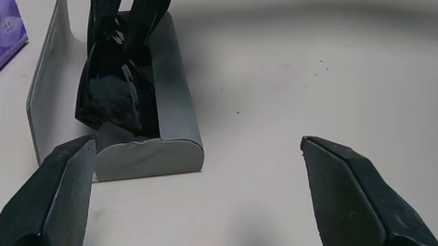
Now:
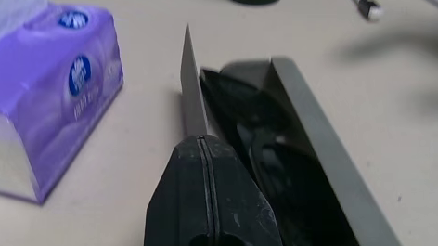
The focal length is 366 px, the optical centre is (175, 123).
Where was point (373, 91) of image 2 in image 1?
[246, 35]
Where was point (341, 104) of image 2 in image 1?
[215, 46]
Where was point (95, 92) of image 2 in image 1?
out of view
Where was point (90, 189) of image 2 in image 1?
out of view
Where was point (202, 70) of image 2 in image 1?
[89, 20]
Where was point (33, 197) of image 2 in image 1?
out of view
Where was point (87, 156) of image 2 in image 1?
out of view
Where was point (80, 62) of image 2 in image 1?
out of view
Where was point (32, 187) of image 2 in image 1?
out of view
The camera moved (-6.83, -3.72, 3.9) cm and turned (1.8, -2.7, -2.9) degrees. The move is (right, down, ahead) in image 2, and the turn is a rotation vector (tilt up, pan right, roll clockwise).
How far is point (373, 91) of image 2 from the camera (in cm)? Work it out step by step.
In image 1: (246, 35)
Lens distortion: small
With the camera's turn undone = (246, 35) rotated by (-1.8, 2.7, 2.9) degrees = (268, 50)
Parallax in x = 268 - 373 = -105 px
Pixels from centre = 268 - 175 = 93 px
Depth = (focal length * move right - pixels from centre * move ahead) / parallax = (366 * (-6.83) - 93 * 3.9) / (-105) = (-2499.78 - 362.7) / (-105) = -2862.48 / (-105) = 27.3 cm
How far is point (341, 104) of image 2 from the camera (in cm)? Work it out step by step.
In image 1: (215, 46)
Lens distortion: small
With the camera's turn undone = (215, 46) rotated by (-1.8, 2.7, 2.9) degrees = (236, 60)
Parallax in x = 236 - 341 = -105 px
Pixels from centre = 236 - 175 = 61 px
Depth = (focal length * move right - pixels from centre * move ahead) / parallax = (366 * (-6.83) - 61 * 3.9) / (-105) = (-2499.78 - 237.9) / (-105) = -2737.68 / (-105) = 26.1 cm
